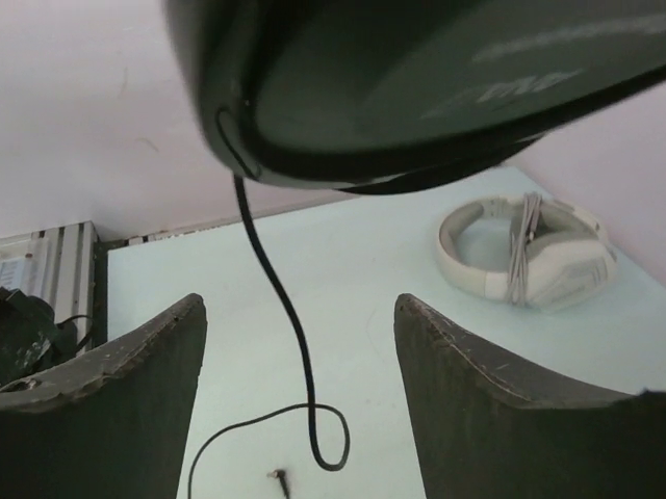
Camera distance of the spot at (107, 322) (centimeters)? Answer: 54.3 centimeters
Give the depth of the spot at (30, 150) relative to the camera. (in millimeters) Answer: 586 millimeters
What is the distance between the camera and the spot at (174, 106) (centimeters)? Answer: 62.0 centimeters
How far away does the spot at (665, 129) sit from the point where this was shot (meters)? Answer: 0.578 meters
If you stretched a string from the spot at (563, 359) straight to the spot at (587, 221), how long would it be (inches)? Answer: 6.7 inches
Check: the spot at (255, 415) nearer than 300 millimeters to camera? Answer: no
